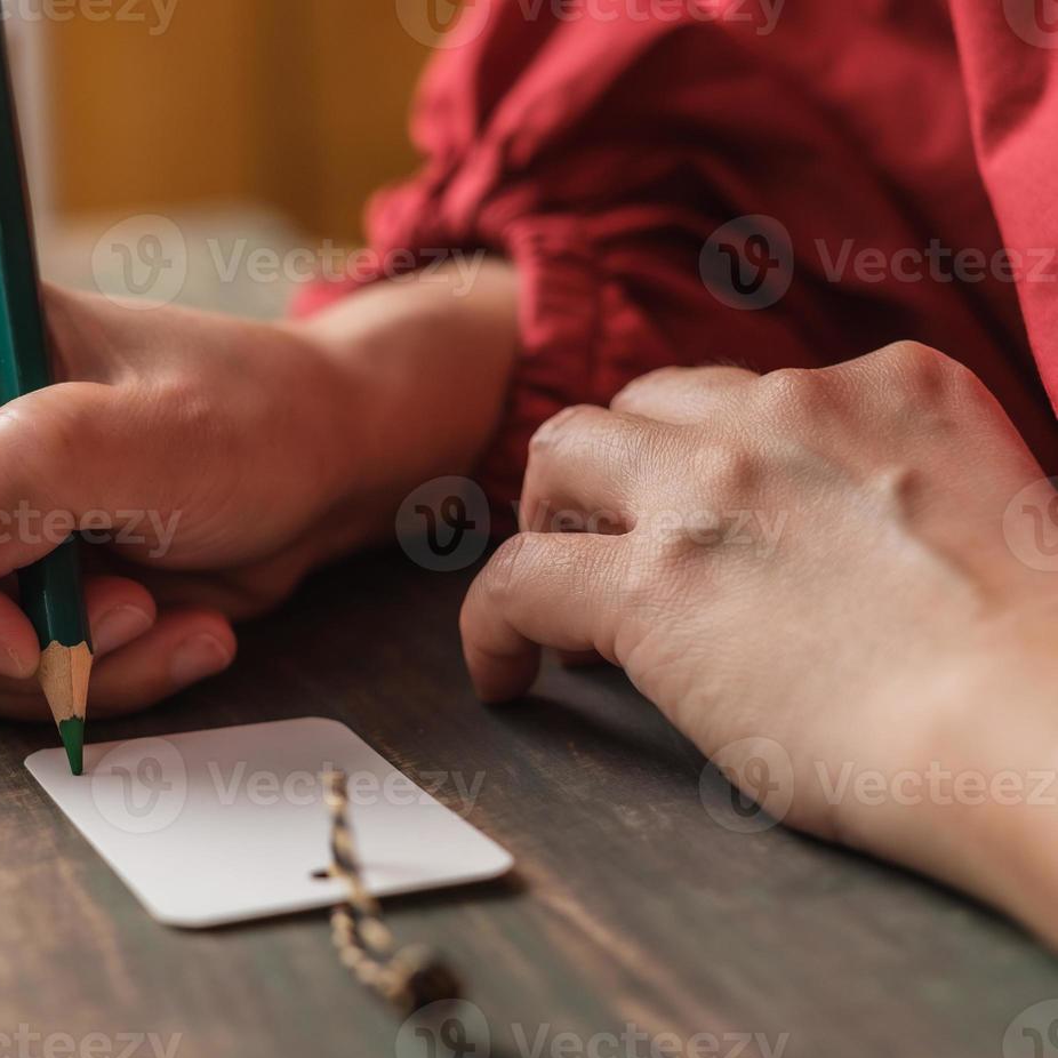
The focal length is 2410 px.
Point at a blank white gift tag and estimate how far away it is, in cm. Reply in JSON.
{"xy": [261, 819], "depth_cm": 31.3}
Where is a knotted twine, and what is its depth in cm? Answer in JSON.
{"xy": [368, 929], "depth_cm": 28.0}
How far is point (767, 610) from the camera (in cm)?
31.3
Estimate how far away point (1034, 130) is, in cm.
35.3
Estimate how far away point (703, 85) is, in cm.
42.1
